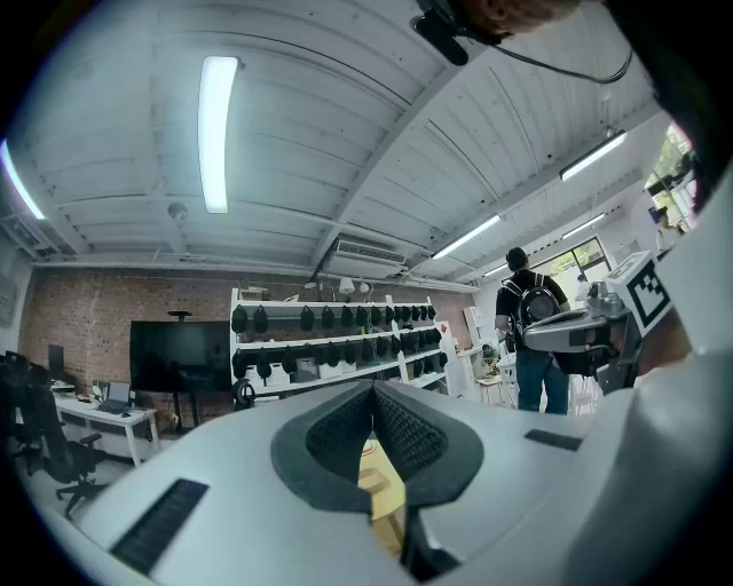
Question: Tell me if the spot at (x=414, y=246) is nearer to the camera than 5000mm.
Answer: yes

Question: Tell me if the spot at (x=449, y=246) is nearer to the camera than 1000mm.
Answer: no

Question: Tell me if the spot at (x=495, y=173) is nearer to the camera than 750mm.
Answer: no

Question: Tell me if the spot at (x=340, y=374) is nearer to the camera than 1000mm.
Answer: no

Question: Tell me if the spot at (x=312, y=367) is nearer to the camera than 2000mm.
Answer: yes

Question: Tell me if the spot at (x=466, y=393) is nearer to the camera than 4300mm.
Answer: yes

